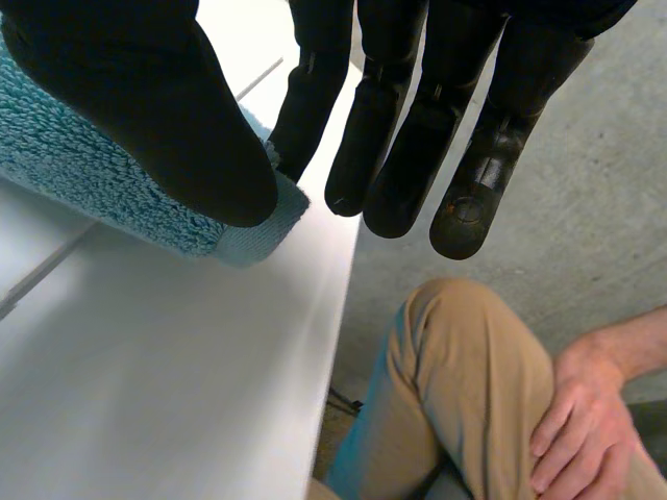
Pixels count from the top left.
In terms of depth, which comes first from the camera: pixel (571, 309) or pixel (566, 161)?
pixel (566, 161)

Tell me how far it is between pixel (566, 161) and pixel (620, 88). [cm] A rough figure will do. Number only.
12

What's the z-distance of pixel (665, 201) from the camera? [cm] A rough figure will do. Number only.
61

